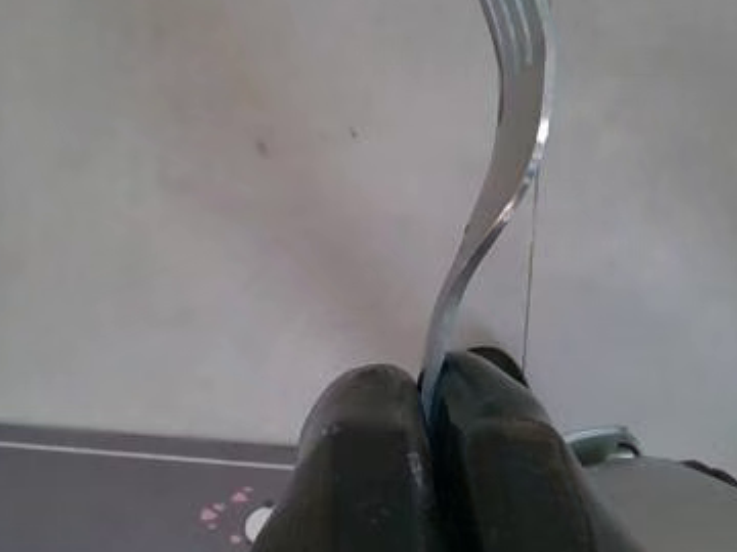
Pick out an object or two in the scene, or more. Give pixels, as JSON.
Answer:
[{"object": "steel fork", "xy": [506, 133]}]

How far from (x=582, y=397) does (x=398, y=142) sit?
25.6 centimetres

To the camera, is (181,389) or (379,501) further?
(181,389)

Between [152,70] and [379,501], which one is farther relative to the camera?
[152,70]

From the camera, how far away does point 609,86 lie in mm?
670

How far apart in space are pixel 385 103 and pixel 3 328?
0.39m

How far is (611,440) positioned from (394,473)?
27.1 cm

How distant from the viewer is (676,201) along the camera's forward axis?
653 mm

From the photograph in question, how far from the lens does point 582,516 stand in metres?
0.06

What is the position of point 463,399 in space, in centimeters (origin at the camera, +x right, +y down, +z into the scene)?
(0.9, 1.2, 8.0)

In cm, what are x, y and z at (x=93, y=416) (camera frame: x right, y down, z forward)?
(-23.8, 12.1, 68.5)

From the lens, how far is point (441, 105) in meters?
0.68

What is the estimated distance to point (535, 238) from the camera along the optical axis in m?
0.66

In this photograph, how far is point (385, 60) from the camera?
69.3 centimetres

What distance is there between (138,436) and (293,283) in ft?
0.61

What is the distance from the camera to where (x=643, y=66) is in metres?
0.67

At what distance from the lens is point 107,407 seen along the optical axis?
68.5 centimetres
